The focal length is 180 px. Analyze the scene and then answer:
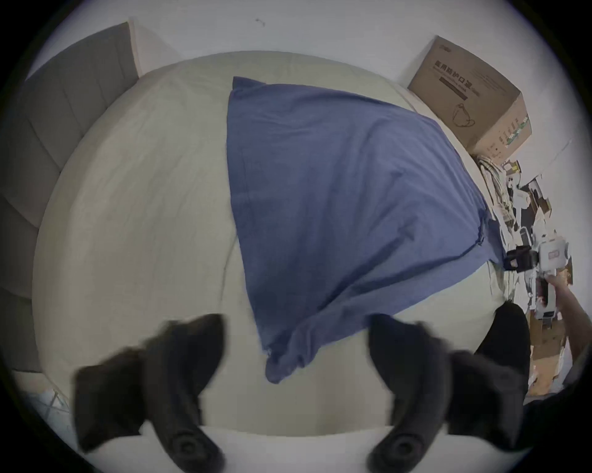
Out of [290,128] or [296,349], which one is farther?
[290,128]

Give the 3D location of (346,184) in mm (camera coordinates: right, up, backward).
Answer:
(63, 66, -207)

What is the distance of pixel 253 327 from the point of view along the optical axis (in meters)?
0.141

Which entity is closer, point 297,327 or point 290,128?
point 297,327

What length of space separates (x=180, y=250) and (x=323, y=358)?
17.3 centimetres

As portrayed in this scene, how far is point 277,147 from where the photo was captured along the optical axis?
0.210 m

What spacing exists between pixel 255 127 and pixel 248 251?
0.185m

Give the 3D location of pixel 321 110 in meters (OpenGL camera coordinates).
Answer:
(0.047, 0.239, -0.271)

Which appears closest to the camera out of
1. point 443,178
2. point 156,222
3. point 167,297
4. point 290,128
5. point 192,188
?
point 167,297

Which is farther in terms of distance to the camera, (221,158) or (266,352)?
(221,158)

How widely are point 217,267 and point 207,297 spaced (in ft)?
0.095

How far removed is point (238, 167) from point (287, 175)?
58mm

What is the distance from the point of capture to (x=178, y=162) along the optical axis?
17.8 cm

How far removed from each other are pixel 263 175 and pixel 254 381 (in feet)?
0.708

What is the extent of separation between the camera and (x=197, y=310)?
0.128 meters

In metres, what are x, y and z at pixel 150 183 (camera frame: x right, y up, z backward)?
(-0.181, 0.067, -0.161)

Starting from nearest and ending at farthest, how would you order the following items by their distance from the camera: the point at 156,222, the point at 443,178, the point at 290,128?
the point at 156,222, the point at 290,128, the point at 443,178

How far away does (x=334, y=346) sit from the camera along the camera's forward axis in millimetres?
152

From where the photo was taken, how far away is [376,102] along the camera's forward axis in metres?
0.328

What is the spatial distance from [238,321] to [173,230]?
109mm

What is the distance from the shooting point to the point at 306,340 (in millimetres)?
144

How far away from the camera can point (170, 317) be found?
12.0 cm

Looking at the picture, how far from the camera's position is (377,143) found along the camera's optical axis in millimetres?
261
